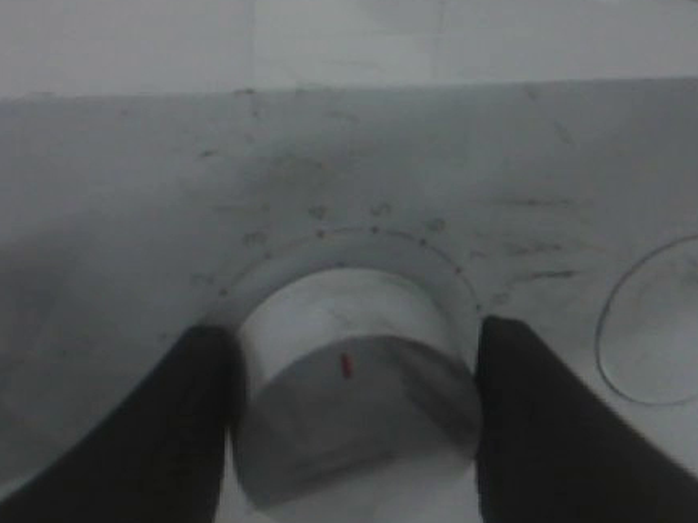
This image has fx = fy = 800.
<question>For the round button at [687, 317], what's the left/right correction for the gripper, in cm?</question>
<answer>To line the gripper up with the round button at [687, 317], it needs to move 6.0 cm right.</answer>
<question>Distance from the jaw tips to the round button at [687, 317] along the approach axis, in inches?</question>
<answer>The gripper's remaining advance to be level with the round button at [687, 317] is 0.9 in.</answer>
